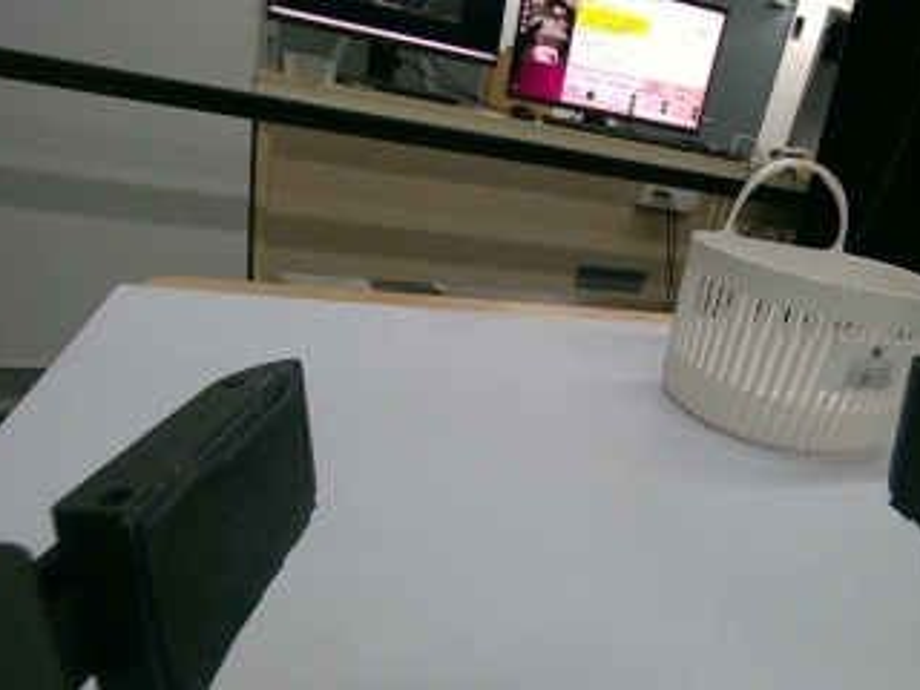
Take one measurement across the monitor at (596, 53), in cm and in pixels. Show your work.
True span ≈ 61.2 cm
Edge pixels: (515, 42), (715, 70)
Span in pixels = √((715 − 515)² + (70 − 42)²) = 202 px
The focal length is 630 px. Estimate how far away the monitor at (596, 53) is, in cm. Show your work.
Depth = focal length × true span / span in pixels = 630 × 61.2 / 202 = 190.9 cm
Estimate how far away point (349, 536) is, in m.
0.227
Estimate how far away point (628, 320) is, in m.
0.595
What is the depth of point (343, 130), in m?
1.071
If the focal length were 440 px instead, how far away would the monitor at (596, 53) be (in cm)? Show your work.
Depth = focal length × true span / span in pixels = 440 × 61.2 / 202 = 133.3 cm
